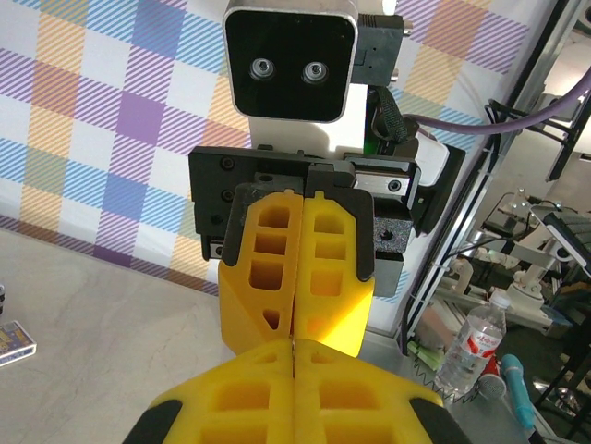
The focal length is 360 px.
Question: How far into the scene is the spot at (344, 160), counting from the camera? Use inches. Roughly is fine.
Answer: Roughly 6 inches.

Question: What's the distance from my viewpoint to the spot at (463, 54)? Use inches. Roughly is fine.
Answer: The camera is 27 inches from the spot at (463, 54).

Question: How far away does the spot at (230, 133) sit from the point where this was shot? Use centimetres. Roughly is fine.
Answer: It's 74 centimetres away.

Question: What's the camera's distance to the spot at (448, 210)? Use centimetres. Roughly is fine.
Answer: 77 centimetres or so.

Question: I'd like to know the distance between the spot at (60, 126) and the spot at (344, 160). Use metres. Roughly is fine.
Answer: Approximately 0.79 metres.

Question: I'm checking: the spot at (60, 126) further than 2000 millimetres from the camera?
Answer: no

